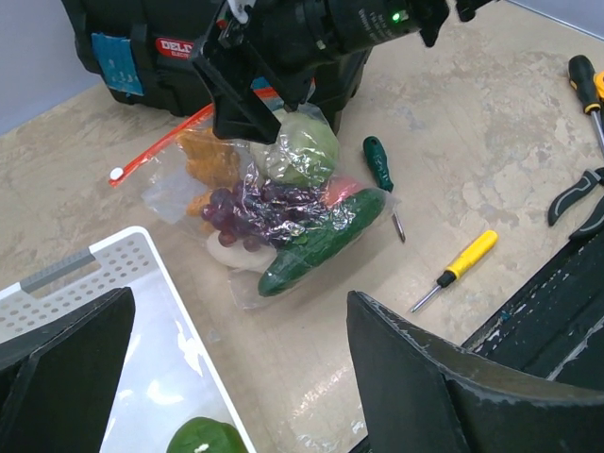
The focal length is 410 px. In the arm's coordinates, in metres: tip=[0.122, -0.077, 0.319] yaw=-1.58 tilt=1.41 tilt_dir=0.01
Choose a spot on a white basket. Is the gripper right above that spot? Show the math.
White basket: at (172, 391)
Where the gripper would land: (287, 420)
Error right in the image: about -0.123 m
Error up in the image: about 0.030 m
Image right, in the arm's axes = (cos(yaw), sin(yaw)) = (cos(-1.58), sin(-1.58)) = (-0.009, -1.000)
Image up, in the arm's axes = (-sin(yaw), cos(yaw)) = (1.000, -0.009)
Move = error right * image right + error up * image up = -0.123 * (-0.009, -1.000) + 0.030 * (1.000, -0.009) = (0.031, 0.123) m
Goal = tip + move = (0.122, -0.077) + (0.031, 0.123) = (0.153, 0.046) m
Distance to move = sqrt(0.031^2 + 0.123^2) = 0.127 m
Lined up (within 0.02 m)? 0.127 >= 0.02, so no
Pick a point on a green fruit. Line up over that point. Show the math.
Green fruit: at (360, 208)
Where the gripper would land: (287, 420)
Error right in the image: about 0.088 m
Error up in the image: about 0.188 m
Image right, in the arm's axes = (cos(yaw), sin(yaw)) = (cos(-1.58), sin(-1.58)) = (-0.009, -1.000)
Image up, in the arm's axes = (-sin(yaw), cos(yaw)) = (1.000, -0.009)
Move = error right * image right + error up * image up = 0.088 * (-0.009, -1.000) + 0.188 * (1.000, -0.009) = (0.187, -0.090) m
Goal = tip + move = (0.122, -0.077) + (0.187, -0.090) = (0.309, -0.167) m
Distance to move = sqrt(0.187^2 + (-0.090)^2) = 0.208 m
Already lined up (within 0.02 m)? 0.208 >= 0.02, so no
